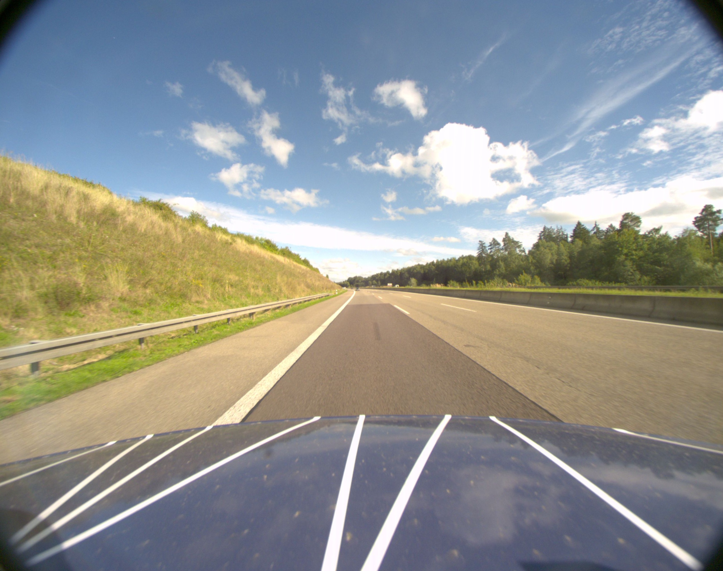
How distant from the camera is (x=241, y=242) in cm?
3888

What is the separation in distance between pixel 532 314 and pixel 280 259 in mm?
53505

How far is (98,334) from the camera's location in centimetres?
749

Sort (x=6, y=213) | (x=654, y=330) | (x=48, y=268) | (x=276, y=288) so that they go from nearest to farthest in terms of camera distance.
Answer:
(x=654, y=330), (x=48, y=268), (x=6, y=213), (x=276, y=288)

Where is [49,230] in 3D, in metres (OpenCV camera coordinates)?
(-13.30, -2.43, 10.77)

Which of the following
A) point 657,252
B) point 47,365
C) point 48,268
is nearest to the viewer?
point 47,365

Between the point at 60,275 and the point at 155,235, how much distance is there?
10.8 metres

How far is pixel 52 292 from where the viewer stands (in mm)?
7763

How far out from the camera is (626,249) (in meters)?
57.5

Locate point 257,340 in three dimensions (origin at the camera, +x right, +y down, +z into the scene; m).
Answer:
(-3.40, 1.69, 8.22)

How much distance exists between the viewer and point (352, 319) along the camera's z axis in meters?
12.7

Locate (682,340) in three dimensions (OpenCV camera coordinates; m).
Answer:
(8.13, 1.33, 6.45)

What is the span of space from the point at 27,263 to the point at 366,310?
14222 mm

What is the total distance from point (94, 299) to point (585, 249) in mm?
90882

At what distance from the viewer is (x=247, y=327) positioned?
404 inches

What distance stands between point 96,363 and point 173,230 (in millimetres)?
18719

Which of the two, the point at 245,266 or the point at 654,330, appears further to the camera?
the point at 245,266

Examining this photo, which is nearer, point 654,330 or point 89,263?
point 654,330

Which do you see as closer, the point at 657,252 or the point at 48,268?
the point at 48,268

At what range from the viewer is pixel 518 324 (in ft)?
31.3

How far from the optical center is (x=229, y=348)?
735 centimetres

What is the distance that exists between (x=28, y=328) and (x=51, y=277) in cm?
314

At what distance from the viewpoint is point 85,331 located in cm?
730
